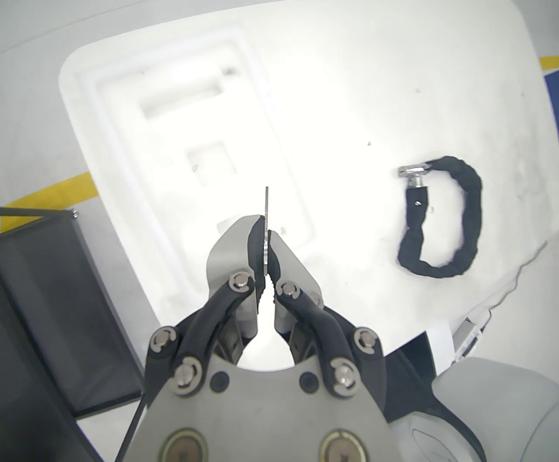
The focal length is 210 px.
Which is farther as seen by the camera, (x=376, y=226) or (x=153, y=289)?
(x=376, y=226)

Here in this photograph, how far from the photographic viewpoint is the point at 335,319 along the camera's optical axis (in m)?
0.078

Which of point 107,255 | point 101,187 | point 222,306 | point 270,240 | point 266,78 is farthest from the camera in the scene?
point 107,255

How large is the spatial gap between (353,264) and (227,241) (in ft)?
0.908

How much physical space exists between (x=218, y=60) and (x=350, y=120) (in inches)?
8.27

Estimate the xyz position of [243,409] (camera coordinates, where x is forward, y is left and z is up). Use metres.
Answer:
(0.053, 0.006, -0.046)

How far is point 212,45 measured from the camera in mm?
269

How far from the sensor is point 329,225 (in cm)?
32.3

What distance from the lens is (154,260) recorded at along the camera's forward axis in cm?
26.4

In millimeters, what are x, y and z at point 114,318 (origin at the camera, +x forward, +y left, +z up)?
(787, 595, -327)

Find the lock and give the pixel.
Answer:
(441, 218)

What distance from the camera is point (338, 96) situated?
0.314 m

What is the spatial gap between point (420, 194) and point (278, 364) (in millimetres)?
356

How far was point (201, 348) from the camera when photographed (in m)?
0.066

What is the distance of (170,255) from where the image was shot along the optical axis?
0.269m

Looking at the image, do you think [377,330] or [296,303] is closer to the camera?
[296,303]

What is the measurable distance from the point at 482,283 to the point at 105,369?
121.8cm

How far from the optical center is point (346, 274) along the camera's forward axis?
1.092ft
